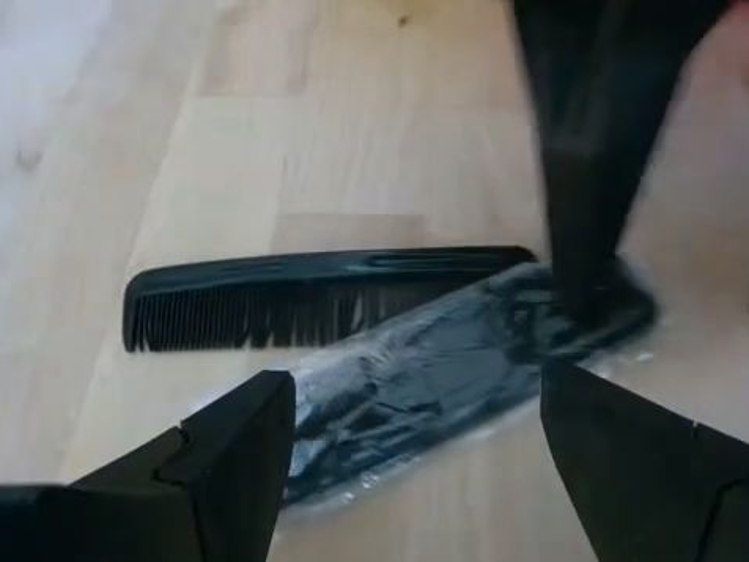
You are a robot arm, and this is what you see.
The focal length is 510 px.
Given the gripper's current pointing direction, how far ahead of the fingertips is the wrapped comb @ (442, 370) in inches? About 1.1 in
left or right to line up w/ the wrapped comb @ (442, 370)? Right
